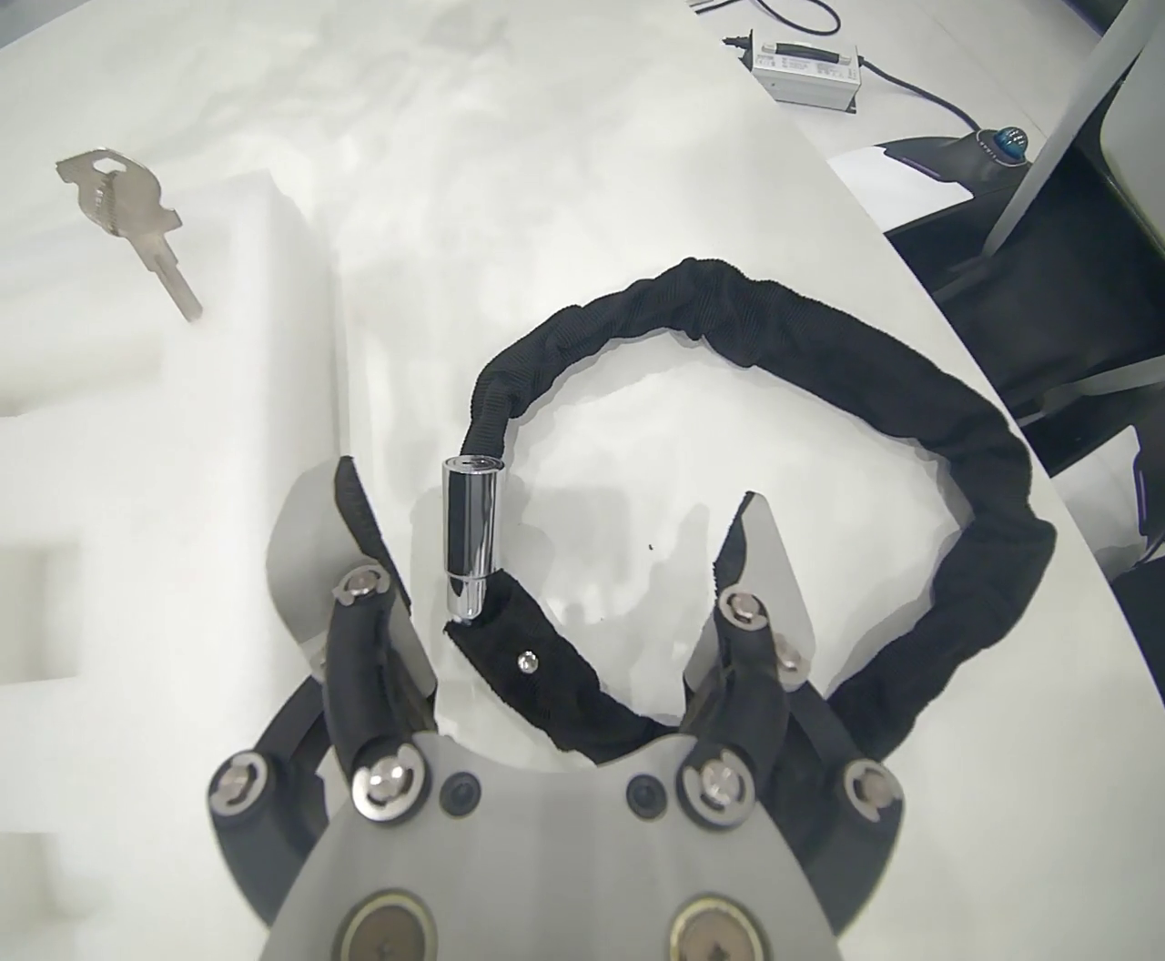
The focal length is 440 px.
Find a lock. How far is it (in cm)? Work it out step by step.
Position in the image: (472, 537)
Opposite edges: (444, 538), (494, 538)
Size in the image = 494 - 444 = 50 px
True size ~ 1.5 cm
Depth = focal length * true size / size in the image = 440 * 1.5 / 50 = 13.2 cm
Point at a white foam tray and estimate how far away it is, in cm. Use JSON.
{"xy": [183, 438], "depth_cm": 13.7}
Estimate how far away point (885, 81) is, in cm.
93.5
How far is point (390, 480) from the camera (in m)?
0.17
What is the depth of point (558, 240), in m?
0.20
